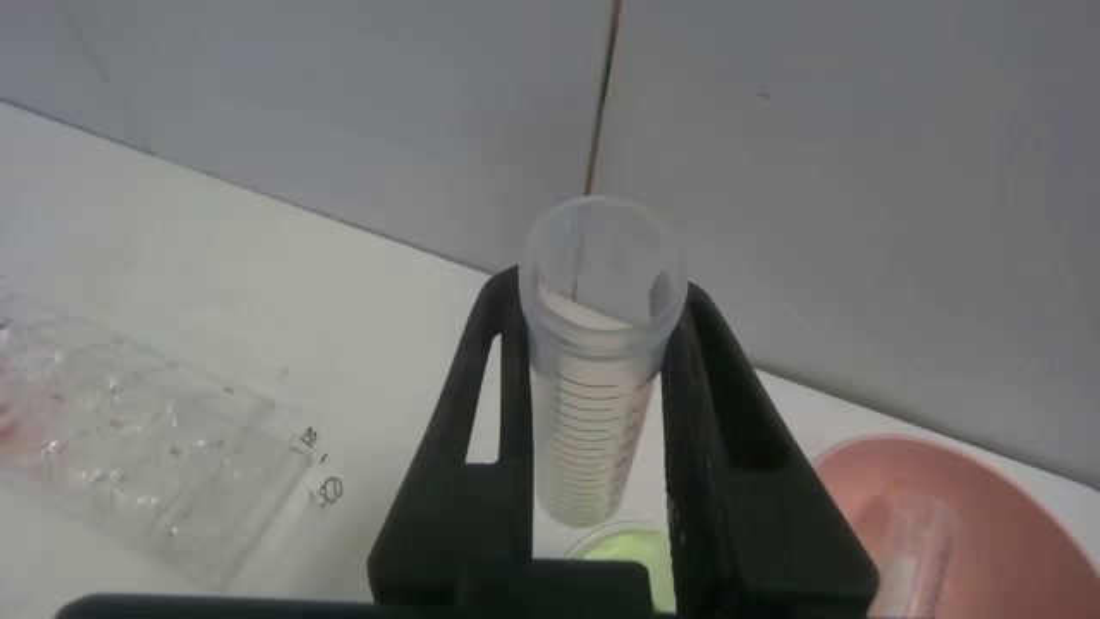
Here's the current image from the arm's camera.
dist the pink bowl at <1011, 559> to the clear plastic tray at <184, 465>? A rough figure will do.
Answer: 45 cm
